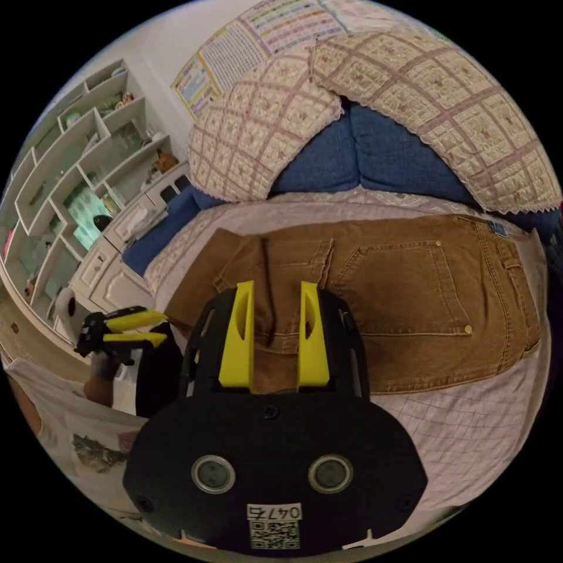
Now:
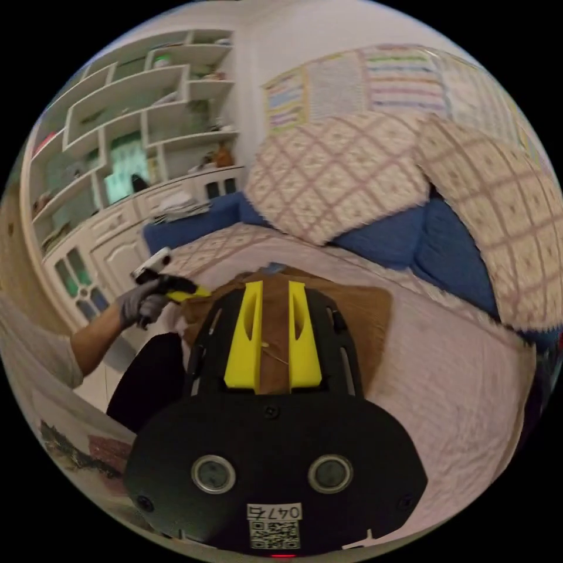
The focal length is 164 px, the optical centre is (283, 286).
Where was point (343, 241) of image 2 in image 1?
[282, 186]
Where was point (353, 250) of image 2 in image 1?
[297, 189]
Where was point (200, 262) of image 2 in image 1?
[174, 259]
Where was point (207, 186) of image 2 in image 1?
[161, 193]
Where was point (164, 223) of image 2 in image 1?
[136, 242]
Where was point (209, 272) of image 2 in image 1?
[181, 263]
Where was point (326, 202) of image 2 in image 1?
[253, 158]
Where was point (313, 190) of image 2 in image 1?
[239, 153]
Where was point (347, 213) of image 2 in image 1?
[273, 159]
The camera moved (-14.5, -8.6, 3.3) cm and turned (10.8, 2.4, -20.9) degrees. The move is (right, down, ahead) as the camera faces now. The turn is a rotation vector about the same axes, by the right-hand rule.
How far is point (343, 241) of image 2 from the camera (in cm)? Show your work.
In image 1: (282, 186)
Lens distortion: too large to triangulate
Depth ≈ 61.8 cm
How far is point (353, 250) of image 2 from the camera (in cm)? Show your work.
In image 1: (297, 189)
Lens distortion: too large to triangulate
Depth ≈ 60.9 cm
